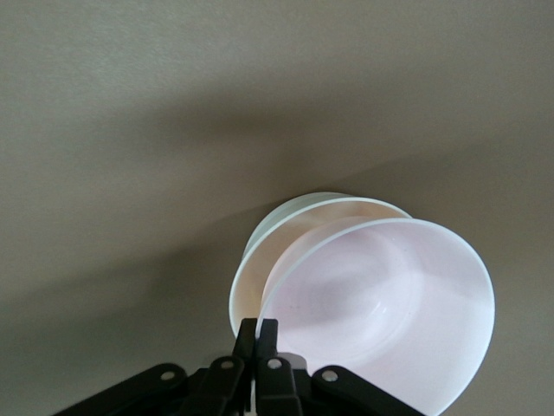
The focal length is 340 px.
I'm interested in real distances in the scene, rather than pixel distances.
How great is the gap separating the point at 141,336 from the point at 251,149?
0.480 feet

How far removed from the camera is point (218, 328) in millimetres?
236

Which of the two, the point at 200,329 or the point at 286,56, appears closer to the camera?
the point at 286,56

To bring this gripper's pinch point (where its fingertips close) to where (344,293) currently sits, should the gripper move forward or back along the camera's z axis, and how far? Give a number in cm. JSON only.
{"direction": "forward", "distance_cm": 3.9}

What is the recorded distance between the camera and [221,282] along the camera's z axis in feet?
0.734

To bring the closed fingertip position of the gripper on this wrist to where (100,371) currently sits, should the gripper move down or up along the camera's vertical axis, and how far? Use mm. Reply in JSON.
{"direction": "down", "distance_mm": 47}

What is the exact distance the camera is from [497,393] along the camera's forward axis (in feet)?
1.088

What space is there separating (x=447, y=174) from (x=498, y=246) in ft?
0.276

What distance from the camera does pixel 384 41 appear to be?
0.187m

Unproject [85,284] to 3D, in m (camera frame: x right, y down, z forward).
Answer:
(-0.119, 0.045, 0.204)

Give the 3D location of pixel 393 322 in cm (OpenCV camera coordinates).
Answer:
(6.8, 6.6, 20.0)

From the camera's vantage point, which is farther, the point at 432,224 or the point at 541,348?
the point at 541,348

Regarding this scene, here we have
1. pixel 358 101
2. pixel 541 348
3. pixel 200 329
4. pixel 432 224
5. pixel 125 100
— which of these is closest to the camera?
pixel 432 224

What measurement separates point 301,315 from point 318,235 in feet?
0.233

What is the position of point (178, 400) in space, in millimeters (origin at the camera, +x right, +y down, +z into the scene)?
(-32, 60, 106)

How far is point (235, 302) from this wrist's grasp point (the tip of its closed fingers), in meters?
0.035

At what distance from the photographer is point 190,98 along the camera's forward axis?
0.178m

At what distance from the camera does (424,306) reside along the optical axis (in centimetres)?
19.0

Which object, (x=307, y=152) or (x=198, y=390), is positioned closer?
(x=198, y=390)

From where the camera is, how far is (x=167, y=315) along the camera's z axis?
22.4 cm

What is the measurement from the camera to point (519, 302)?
0.952 ft

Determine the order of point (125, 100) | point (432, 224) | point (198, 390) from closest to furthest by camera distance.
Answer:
point (198, 390), point (432, 224), point (125, 100)

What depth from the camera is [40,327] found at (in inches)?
8.18

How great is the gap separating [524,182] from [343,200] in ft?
0.497

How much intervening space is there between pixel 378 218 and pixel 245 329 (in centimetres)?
7.5

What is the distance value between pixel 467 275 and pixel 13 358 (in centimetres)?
27.3

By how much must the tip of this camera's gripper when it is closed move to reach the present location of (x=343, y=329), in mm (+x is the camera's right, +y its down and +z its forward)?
(49, 10, 40)
